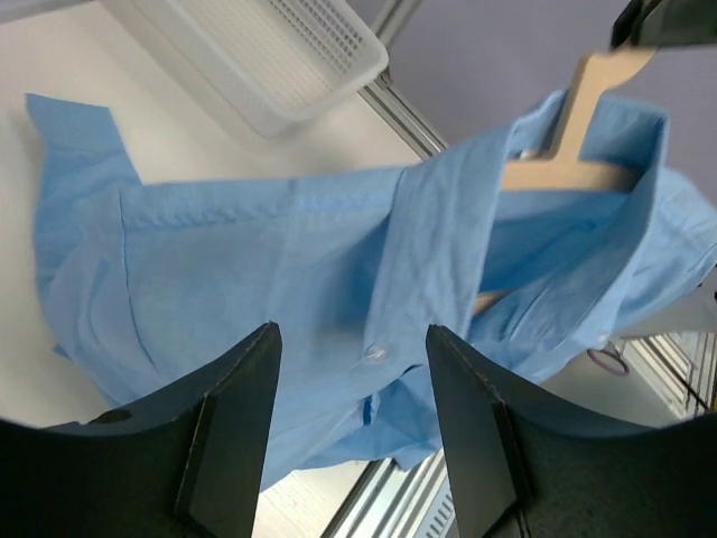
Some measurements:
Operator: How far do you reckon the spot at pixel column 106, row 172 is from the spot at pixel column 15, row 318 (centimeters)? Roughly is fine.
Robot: roughly 19 cm
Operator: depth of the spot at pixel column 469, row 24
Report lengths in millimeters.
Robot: roughly 690 mm
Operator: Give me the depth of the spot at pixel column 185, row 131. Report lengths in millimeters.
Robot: roughly 595 mm
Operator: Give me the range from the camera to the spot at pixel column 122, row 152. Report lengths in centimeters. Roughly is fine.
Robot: roughly 53 cm
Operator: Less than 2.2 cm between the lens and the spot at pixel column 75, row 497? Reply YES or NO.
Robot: NO
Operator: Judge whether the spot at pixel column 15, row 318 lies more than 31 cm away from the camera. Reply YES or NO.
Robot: YES
